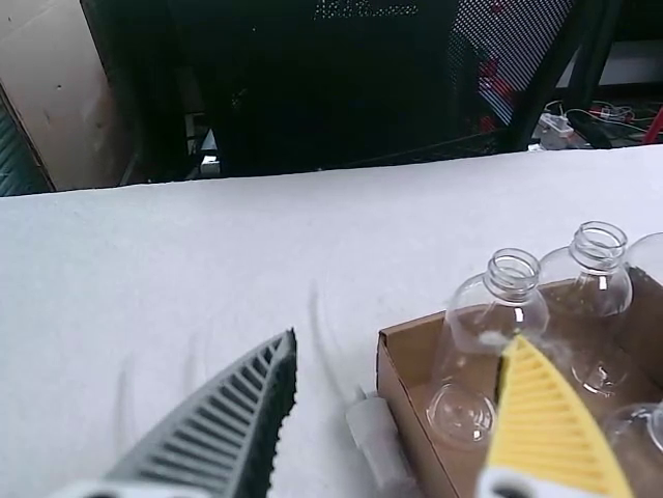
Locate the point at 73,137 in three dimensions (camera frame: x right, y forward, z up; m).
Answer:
(-0.546, 0.983, 0.236)

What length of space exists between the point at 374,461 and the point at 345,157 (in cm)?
47.2

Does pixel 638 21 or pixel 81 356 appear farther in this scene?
pixel 638 21

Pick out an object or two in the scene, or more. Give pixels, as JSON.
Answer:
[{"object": "bottles", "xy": [498, 311]}]

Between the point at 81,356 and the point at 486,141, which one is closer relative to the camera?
the point at 81,356

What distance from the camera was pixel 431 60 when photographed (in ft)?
1.818

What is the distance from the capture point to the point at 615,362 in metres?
0.290

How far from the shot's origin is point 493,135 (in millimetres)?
636

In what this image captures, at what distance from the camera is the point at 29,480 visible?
26.4 cm

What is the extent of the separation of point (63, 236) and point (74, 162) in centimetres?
65.9

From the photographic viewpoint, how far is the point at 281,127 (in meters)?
0.608

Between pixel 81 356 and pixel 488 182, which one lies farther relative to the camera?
pixel 488 182

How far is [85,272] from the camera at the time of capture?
0.392m

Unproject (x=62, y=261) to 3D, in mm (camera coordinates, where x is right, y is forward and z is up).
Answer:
(-233, 403, -10)

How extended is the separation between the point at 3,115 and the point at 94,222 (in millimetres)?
558

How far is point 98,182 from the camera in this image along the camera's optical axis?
1074mm

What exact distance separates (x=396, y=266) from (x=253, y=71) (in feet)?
1.047

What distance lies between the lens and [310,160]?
64.8cm
